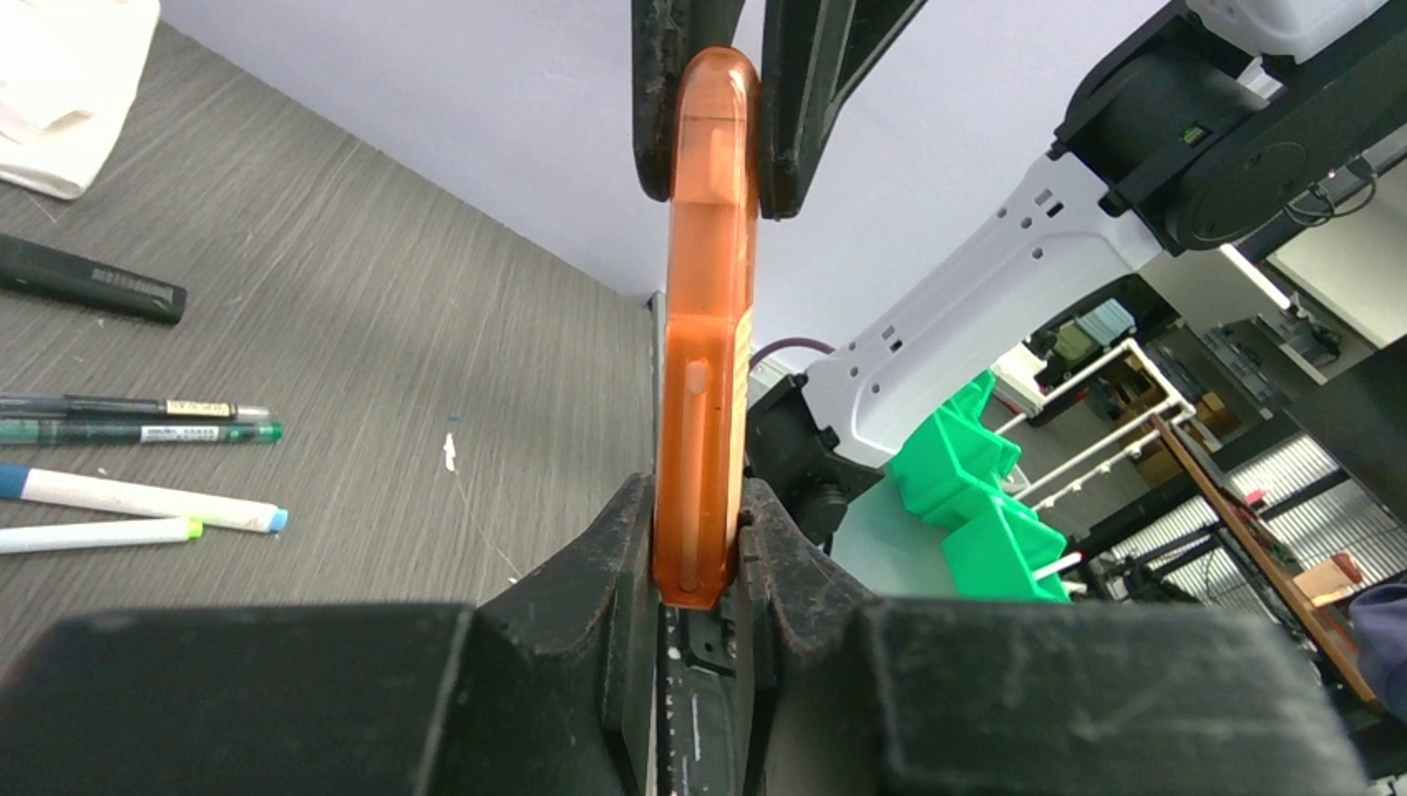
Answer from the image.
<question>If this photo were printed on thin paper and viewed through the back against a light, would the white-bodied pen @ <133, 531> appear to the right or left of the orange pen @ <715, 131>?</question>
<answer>right</answer>
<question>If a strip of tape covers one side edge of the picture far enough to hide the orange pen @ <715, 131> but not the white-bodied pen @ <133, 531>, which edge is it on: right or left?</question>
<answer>right</answer>
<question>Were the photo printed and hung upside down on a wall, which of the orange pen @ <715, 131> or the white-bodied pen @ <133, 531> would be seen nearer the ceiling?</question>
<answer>the white-bodied pen</answer>
